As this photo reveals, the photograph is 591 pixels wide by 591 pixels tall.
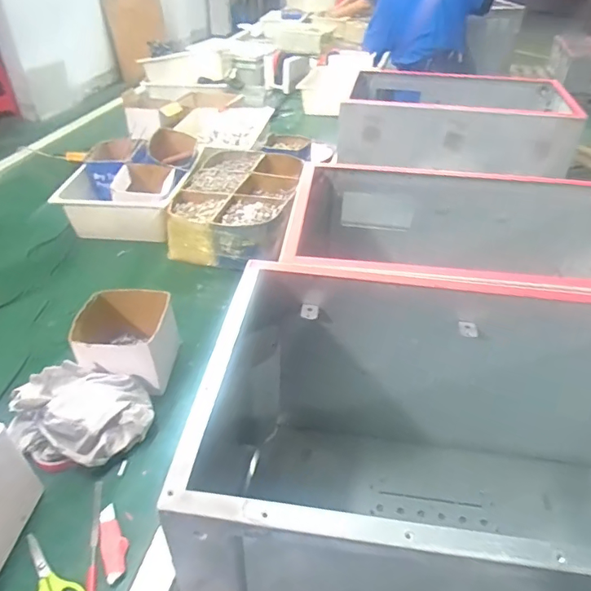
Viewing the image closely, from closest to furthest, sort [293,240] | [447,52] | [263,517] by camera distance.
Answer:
1. [263,517]
2. [293,240]
3. [447,52]

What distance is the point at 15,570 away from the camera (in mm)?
573

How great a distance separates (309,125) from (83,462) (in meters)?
1.59

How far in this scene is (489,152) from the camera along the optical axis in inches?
42.41

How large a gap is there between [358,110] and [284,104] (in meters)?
1.05

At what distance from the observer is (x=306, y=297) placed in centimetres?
59.4

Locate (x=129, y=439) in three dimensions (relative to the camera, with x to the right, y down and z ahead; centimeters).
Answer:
(-24.3, 21.1, 69.1)

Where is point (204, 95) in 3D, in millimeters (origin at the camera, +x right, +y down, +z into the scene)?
(-367, -802, 1896)

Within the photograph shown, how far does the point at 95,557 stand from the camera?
0.58 metres

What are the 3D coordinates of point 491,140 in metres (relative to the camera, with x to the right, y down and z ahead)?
(0.443, -0.349, 1.065)

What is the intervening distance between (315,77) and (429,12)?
0.57 metres

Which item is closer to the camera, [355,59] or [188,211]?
[188,211]

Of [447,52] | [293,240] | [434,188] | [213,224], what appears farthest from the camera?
[447,52]

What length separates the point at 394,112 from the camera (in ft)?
3.57

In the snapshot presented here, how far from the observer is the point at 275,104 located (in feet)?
6.78

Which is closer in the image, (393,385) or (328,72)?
(393,385)

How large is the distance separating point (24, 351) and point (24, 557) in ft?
1.26

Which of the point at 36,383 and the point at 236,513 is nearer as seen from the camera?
the point at 236,513

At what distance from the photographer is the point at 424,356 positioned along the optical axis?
2.112ft

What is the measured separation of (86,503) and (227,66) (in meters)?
1.88

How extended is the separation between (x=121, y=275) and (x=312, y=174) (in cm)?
55.3

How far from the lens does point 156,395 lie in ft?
2.56

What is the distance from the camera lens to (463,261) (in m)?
0.88
